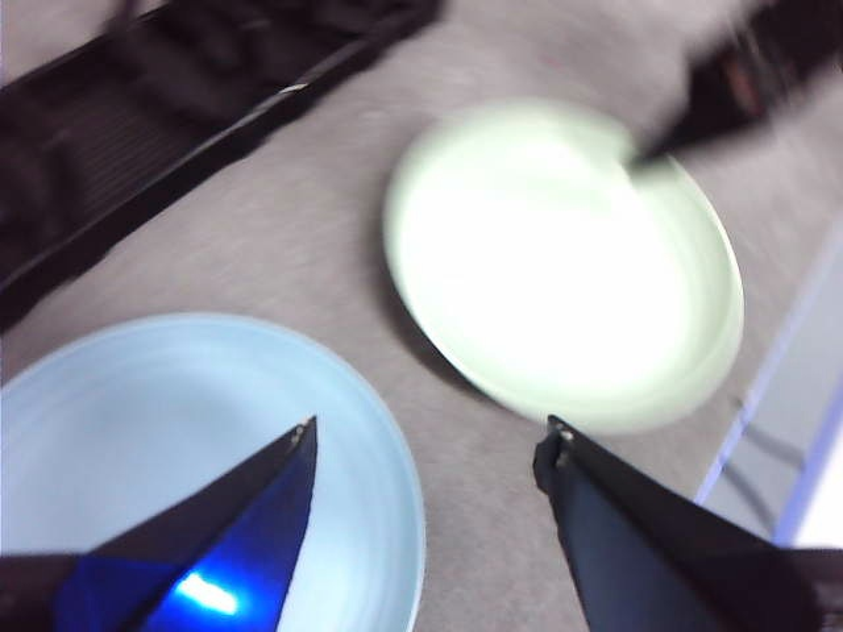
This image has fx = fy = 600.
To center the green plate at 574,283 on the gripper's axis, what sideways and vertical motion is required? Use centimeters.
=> 9 cm right; 4 cm down.
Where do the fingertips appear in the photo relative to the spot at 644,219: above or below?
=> Below.
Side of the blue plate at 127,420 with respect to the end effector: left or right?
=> Left.
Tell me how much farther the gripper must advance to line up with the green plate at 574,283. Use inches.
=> 9 in.
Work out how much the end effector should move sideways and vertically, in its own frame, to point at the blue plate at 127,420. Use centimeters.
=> 14 cm left; 7 cm down.
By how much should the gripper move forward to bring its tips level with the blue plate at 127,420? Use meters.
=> 0.13 m.
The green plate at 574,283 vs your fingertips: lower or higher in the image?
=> Higher.
